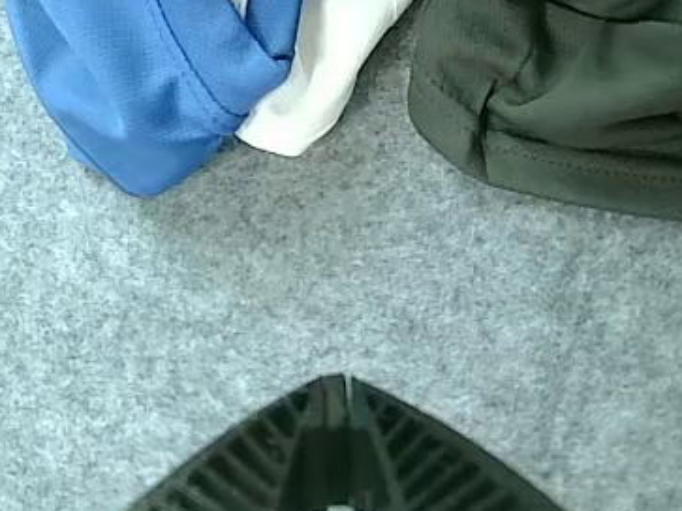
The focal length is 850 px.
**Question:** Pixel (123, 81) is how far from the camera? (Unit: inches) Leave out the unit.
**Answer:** 9.1

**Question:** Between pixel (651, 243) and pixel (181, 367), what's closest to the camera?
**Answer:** pixel (651, 243)

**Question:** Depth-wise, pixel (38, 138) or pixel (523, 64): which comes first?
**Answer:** pixel (523, 64)

